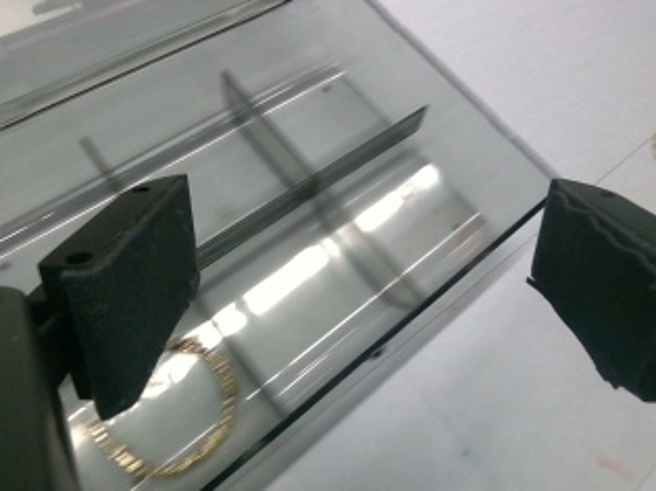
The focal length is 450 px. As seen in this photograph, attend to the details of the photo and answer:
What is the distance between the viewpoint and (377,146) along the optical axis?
19.5cm

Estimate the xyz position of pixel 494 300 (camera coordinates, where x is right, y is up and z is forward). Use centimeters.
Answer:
(6.8, -2.2, 18.2)

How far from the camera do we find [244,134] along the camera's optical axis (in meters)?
0.198

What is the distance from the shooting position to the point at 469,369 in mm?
169

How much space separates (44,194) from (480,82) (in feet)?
0.675

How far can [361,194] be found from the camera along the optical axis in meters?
0.193

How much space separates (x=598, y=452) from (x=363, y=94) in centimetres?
17.8

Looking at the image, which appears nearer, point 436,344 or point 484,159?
point 436,344

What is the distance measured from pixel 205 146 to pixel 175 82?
1.45 inches

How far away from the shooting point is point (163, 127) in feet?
0.635

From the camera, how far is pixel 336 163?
179mm

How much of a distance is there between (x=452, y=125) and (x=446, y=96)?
18 millimetres

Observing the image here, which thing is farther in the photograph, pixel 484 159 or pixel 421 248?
pixel 484 159

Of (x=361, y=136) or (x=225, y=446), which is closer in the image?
(x=225, y=446)

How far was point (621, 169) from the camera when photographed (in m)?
0.219

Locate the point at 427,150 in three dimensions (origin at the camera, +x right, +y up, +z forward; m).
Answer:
(0.046, 0.044, 0.208)

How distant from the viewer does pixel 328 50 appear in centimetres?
22.2
